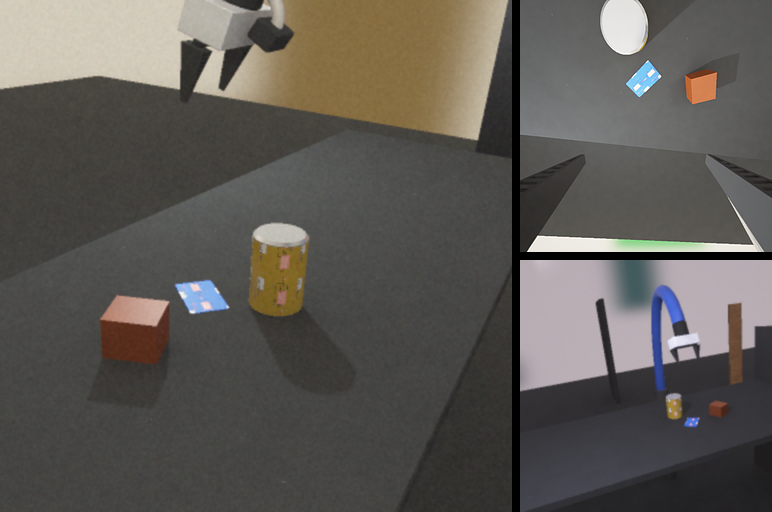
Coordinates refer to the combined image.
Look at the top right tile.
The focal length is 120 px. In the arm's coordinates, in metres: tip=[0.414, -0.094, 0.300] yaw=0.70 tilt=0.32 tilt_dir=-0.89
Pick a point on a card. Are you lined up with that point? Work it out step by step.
Card: at (643, 78)
Going straight down, the gripper lands at: (646, 80)
Offset right in the picture: about -0.007 m
Offset up in the picture: about 0.004 m
Picture right, in the arm's axes = (cos(yaw), sin(yaw)) = (cos(0.70), sin(0.70)) = (0.765, 0.644)
Picture up, in the arm's axes = (-sin(yaw), cos(yaw)) = (-0.644, 0.765)
Move = offset right * picture right + offset up * picture up = -0.007 * (0.765, 0.644) + 0.004 * (-0.644, 0.765) = (-0.008, -0.001) m
New position = tip + move = (0.414, -0.094) + (-0.008, -0.001) = (0.406, -0.095) m
Length of the move = sqrt((-0.008)^2 + (-0.001)^2) = 0.008 m
Lined up (within 0.02 m)? 0.008 < 0.02, so yes
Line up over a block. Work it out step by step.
Block: at (701, 86)
Going straight down, the gripper lands at: (646, 80)
Offset right in the picture: about 0.134 m
Offset up in the picture: about -0.002 m
Picture right, in the arm's axes = (cos(yaw), sin(yaw)) = (cos(0.70), sin(0.70)) = (0.765, 0.644)
Picture up, in the arm's axes = (-sin(yaw), cos(yaw)) = (-0.644, 0.765)
Move = offset right * picture right + offset up * picture up = 0.134 * (0.765, 0.644) + (-0.002) * (-0.644, 0.765) = (0.104, 0.085) m
New position = tip + move = (0.414, -0.094) + (0.104, 0.085) = (0.518, -0.009) m
Length of the move = sqrt(0.104^2 + 0.085^2) = 0.134 m
Lined up before moving (within 0.02 m)? 0.134 >= 0.02, so no
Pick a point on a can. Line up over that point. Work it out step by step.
Can: at (624, 26)
Going straight down, the gripper lands at: (646, 80)
Offset right in the picture: about -0.034 m
Offset up in the picture: about 0.103 m
Picture right, in the arm's axes = (cos(yaw), sin(yaw)) = (cos(0.70), sin(0.70)) = (0.765, 0.644)
Picture up, in the arm's axes = (-sin(yaw), cos(yaw)) = (-0.644, 0.765)
Move = offset right * picture right + offset up * picture up = -0.034 * (0.765, 0.644) + 0.103 * (-0.644, 0.765) = (-0.092, 0.057) m
New position = tip + move = (0.414, -0.094) + (-0.092, 0.057) = (0.322, -0.037) m
Length of the move = sqrt((-0.092)^2 + 0.057^2) = 0.108 m
Lined up before moving (within 0.02 m)? 0.108 >= 0.02, so no
